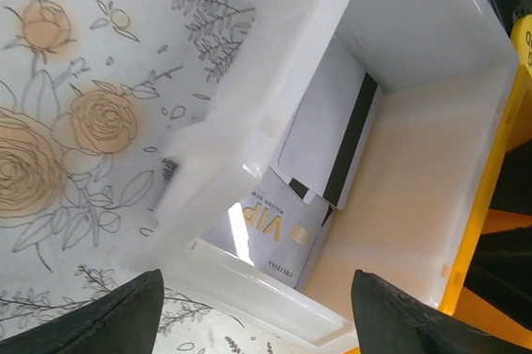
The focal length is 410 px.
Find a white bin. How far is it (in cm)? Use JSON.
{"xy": [431, 46], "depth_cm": 21.2}
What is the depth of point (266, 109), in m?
0.127
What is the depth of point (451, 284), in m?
0.184
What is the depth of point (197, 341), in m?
0.201
